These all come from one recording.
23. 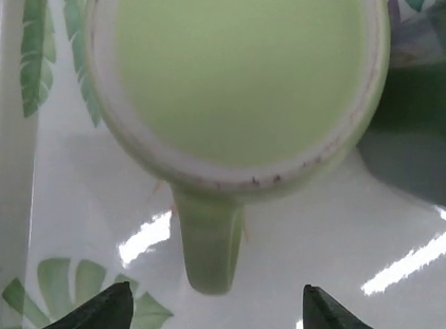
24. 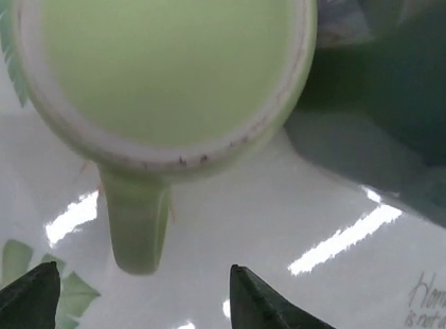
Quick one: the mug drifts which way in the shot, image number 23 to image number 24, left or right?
left
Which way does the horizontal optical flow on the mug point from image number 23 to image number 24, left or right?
left
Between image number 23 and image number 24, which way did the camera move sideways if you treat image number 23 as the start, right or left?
right
